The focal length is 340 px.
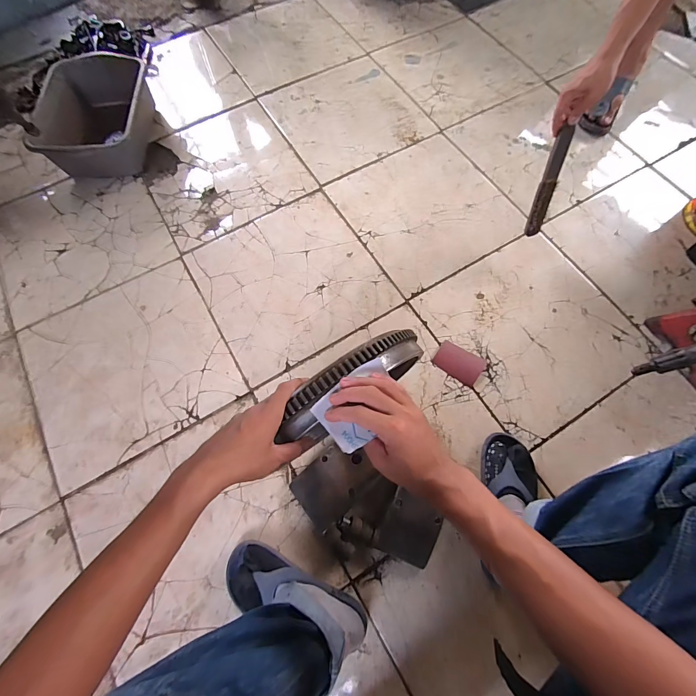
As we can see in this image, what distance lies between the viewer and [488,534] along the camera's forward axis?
0.307 m

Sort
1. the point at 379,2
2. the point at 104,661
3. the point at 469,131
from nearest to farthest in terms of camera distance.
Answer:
1. the point at 104,661
2. the point at 469,131
3. the point at 379,2

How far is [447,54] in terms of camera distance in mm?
1101

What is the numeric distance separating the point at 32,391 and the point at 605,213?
1.421 m

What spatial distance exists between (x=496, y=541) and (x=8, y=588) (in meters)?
0.845

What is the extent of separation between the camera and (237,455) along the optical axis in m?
0.333

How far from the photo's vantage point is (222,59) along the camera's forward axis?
3.586ft

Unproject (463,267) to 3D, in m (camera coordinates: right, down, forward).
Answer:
(0.282, -0.195, 0.830)

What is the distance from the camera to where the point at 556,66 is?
106.6 cm

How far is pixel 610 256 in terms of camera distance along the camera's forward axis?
2.725 ft

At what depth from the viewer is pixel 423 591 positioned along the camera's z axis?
1.948ft

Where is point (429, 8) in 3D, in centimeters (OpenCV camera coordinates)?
(28.4, -118.9, 119.2)

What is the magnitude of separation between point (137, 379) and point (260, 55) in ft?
3.522

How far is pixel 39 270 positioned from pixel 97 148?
0.332 meters

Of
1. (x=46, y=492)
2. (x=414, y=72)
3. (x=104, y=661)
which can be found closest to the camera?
(x=104, y=661)

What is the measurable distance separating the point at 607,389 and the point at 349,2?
1489mm

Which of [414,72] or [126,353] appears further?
[414,72]

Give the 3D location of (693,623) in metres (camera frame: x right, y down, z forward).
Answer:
(0.282, 0.225, 0.278)

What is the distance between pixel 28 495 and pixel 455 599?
0.815m

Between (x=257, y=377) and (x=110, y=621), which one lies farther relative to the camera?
(x=257, y=377)

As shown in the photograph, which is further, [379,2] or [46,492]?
[379,2]

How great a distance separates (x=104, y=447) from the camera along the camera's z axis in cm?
67.8

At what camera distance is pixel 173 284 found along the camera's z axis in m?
0.824
